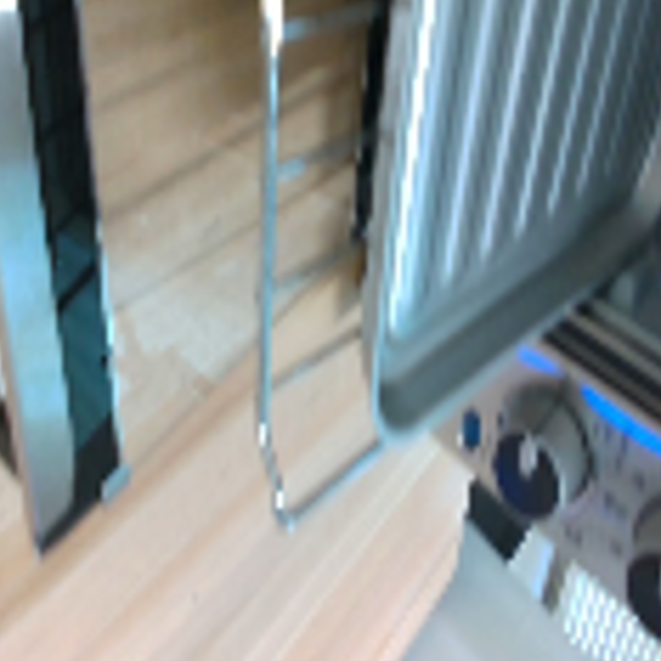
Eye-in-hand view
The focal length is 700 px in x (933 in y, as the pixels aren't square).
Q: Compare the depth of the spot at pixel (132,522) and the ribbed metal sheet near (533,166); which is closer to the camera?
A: the ribbed metal sheet near (533,166)
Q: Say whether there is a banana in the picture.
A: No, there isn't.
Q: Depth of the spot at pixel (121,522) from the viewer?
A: approximately 0.285 m
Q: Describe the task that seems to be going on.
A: A ribbed metal tray and a wire rack seem to be being handled next to an appliance with knobs.
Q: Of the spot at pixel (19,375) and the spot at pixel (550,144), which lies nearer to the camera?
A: the spot at pixel (19,375)
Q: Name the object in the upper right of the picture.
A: It is a grey metal tray or pan with a ribbed surface.
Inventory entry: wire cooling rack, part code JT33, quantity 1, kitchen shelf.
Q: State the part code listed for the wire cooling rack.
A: The part code for the wire cooling rack is JT33.
